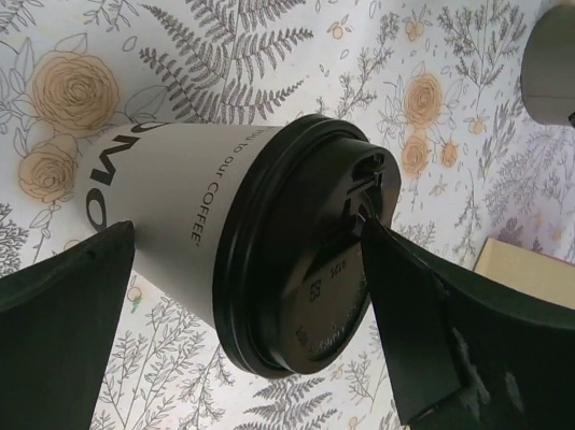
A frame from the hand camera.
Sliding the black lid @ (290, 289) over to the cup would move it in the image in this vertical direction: up.
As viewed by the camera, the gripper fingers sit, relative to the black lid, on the left.
